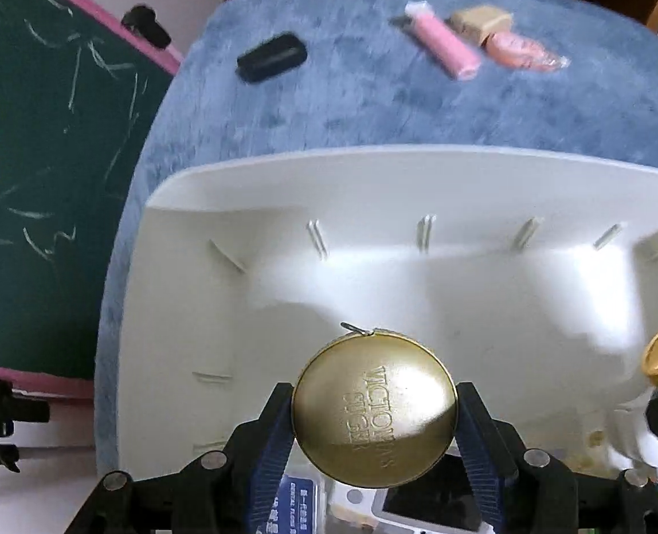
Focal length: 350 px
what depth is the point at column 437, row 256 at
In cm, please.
Approximately 19.5cm.
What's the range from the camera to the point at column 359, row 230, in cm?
Approximately 18.3cm.
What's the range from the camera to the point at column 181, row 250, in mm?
Approximately 160mm.
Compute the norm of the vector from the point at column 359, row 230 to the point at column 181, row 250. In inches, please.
Approximately 3.5in.
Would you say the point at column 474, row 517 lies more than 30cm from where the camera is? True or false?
False.
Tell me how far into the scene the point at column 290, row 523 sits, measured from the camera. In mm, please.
Approximately 129mm.
